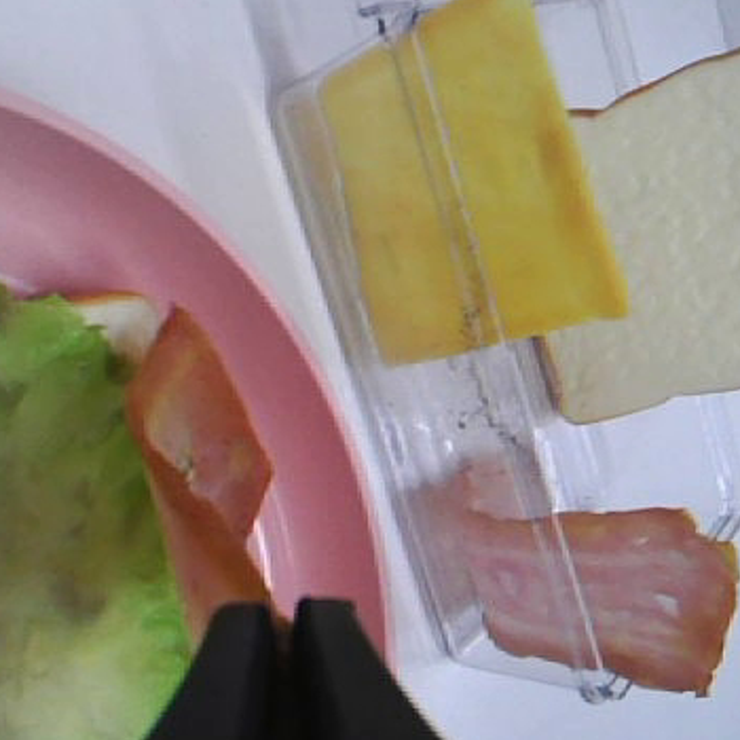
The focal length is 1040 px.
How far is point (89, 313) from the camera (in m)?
0.20
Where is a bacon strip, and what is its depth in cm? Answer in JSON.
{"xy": [660, 584], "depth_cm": 25.2}
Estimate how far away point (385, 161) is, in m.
0.27
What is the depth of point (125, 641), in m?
0.19
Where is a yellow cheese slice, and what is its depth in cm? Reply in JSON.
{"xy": [481, 242], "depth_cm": 25.3}
